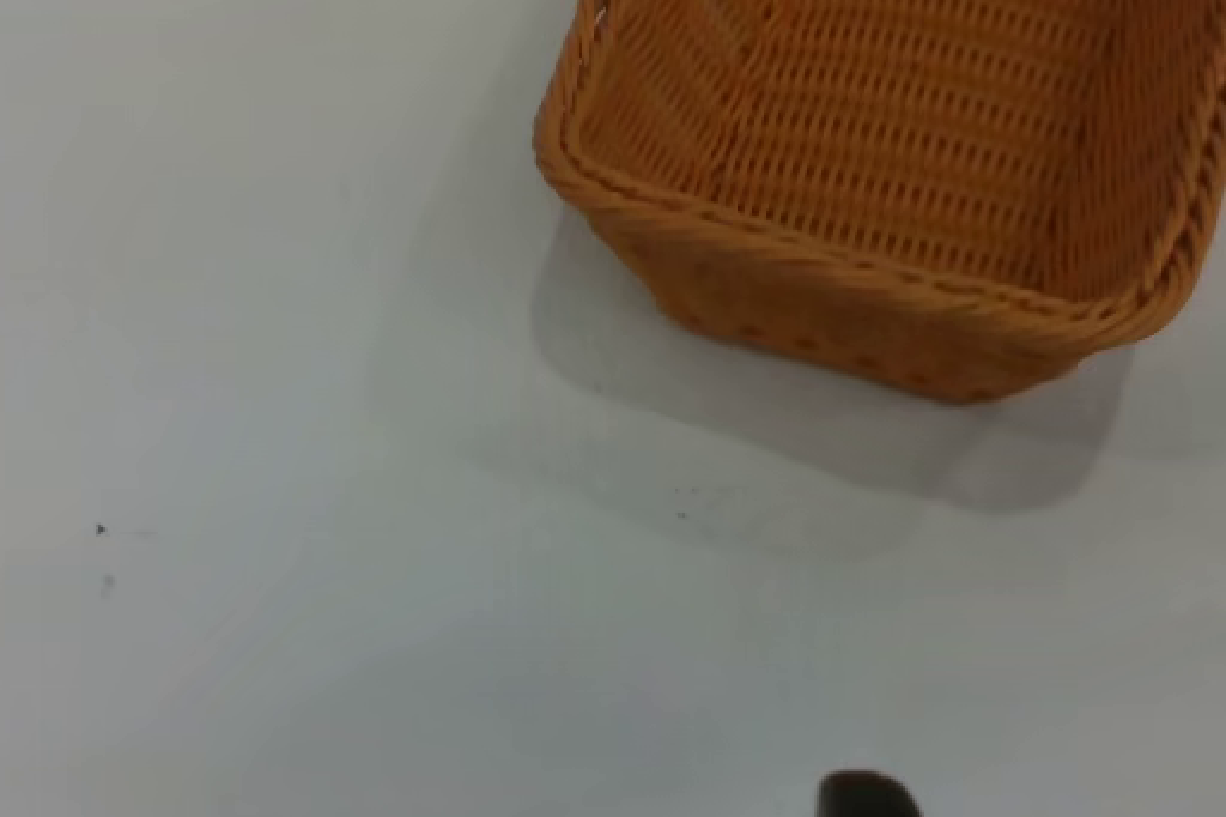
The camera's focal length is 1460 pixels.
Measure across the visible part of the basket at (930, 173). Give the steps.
Physical size: about 19.7 cm
Edge pixels: (547, 177), (1224, 177)
Size in the image = 1224 - 547 = 677 px
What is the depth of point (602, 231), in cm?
44.8
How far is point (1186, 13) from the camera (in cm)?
50.1
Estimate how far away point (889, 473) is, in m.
0.489
